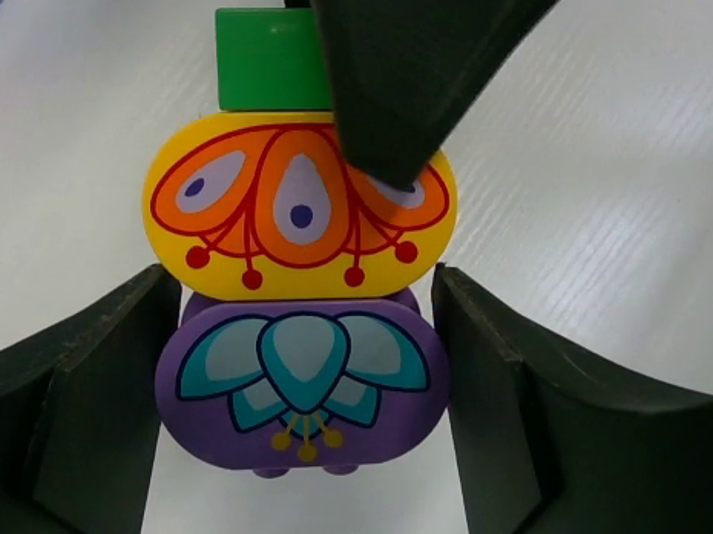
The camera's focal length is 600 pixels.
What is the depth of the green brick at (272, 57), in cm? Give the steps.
Actual size ≈ 1.8 cm
Edges: (272, 9), (272, 109)
Size in the image = 109 − 9 = 100 px
Distance from the camera = focal length × actual size ÷ size in the image = 600 × 1.8 ÷ 100 = 10.8 cm
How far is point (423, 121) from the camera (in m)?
0.09
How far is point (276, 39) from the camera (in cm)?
11.2
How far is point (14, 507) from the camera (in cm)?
7.1
